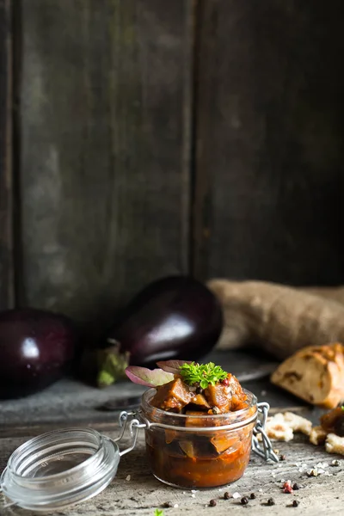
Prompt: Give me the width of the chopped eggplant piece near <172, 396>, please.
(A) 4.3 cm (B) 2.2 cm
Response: (B) 2.2 cm

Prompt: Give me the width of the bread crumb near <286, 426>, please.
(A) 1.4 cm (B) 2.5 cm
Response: (B) 2.5 cm

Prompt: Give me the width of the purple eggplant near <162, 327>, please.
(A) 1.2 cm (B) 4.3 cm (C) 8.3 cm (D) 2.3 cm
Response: (C) 8.3 cm

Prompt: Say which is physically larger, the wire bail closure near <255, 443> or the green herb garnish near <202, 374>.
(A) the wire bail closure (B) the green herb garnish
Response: (A) the wire bail closure

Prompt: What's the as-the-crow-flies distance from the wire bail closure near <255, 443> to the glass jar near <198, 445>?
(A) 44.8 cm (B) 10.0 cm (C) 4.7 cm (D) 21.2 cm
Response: (B) 10.0 cm

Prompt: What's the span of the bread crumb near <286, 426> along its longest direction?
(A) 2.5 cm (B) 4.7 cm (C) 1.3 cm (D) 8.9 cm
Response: (B) 4.7 cm

